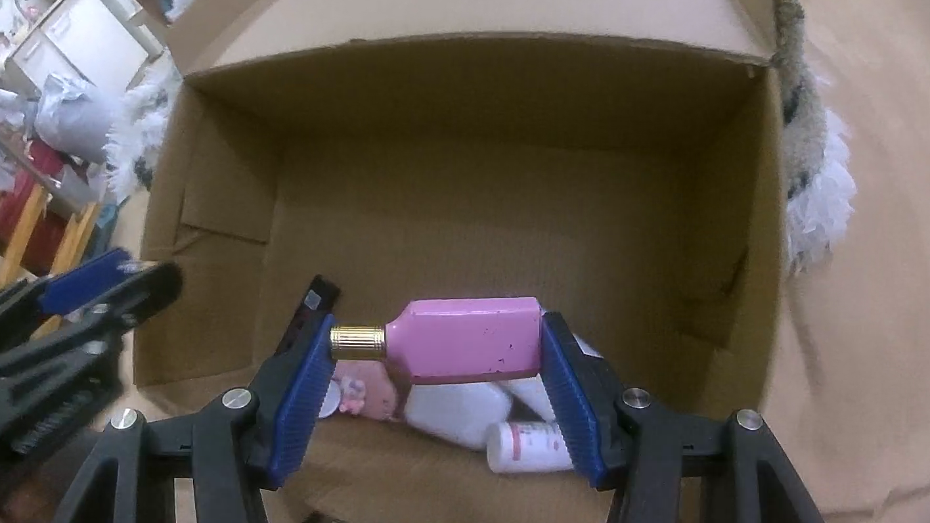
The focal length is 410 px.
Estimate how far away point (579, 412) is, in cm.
7.3
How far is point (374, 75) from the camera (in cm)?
17.0
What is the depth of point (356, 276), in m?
0.246
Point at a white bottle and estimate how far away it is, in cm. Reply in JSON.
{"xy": [515, 448], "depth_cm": 16.0}
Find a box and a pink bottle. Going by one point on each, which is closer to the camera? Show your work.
Box: at (410, 110), depth ≈ 20.6 cm
Pink bottle: at (439, 341), depth ≈ 10.6 cm
Depths: 10.6 < 20.6
Answer: pink bottle
